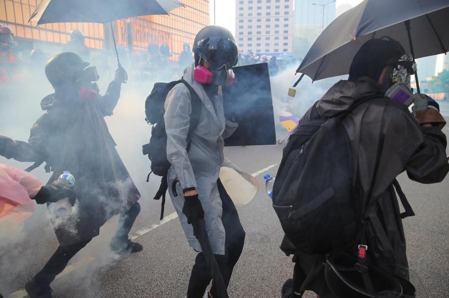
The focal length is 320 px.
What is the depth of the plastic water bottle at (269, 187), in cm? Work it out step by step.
Edges: (267, 173), (271, 198)
Real size ≈ 17.6 cm
Apparent size = √((271 - 267)² + (198 - 173)²) = 25 px
Distance from the camera = focal length × real size / apparent size = 320 × 17.6 / 25 = 225.3 cm
